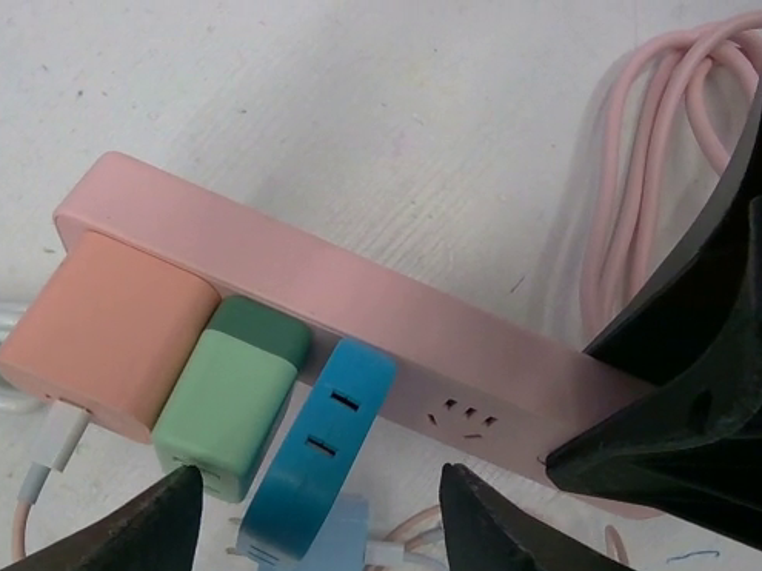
Prompt: Relative to the orange plug block located at (116, 330), how far left/right, up/down and forward/back is the long pink plastic power strip located at (362, 310), using the camera's directions?
Response: 0.061m right, then 0.006m up, then 0.012m forward.

Prompt: Considering the gripper fingers open to 0.064m, is the green plug block located at (231, 400) narrow enough to fit between them?
Response: Yes.

Prompt: Against the orange plug block located at (116, 330), is the green plug block located at (231, 400) positioned right or left in this shot?
Response: Right.

Prompt: In the picture, is the blue rectangular plug adapter located at (316, 447) further left or further right than the orange plug block located at (116, 330)?
Response: Right.

Prompt: if the fingers only open to 0.1m, is the orange plug block located at (116, 330) narrow enough for them?
Response: Yes.

